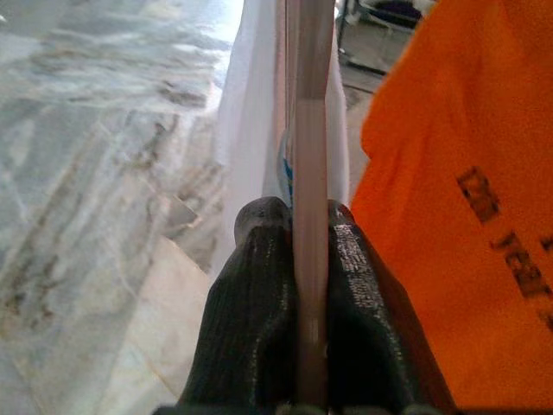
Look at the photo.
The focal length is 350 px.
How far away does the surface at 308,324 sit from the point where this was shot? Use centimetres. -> 6.2 centimetres from the camera.
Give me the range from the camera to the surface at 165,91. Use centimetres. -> Close to 125.7 centimetres.
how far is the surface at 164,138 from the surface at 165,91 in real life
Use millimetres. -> Looks like 244 millimetres.
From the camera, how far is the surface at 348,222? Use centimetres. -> Estimated at 7.3 centimetres.
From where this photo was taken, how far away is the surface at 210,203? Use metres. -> That's 0.989 metres.
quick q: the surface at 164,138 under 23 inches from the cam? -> No
